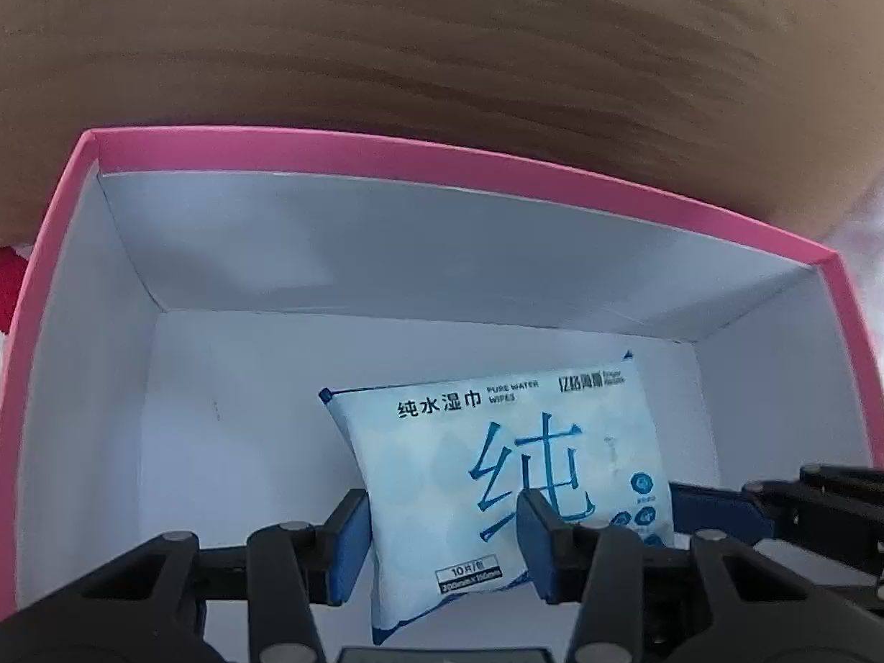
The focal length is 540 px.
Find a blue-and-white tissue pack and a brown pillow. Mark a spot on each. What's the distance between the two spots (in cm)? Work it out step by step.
Blue-and-white tissue pack: at (446, 456), depth ≈ 15.5 cm
Brown pillow: at (690, 63), depth ≈ 14.7 cm
Offset in the image plane ≈ 15.5 cm
Depth offset = 15.5 - 14.7 = 0.8 cm
Straight-line distance = √(offset in the image plane² + depth offset²) = √(15.5² + 0.8²) = 15.5 cm
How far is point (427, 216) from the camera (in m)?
0.165
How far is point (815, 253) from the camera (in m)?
0.185
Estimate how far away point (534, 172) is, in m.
0.152
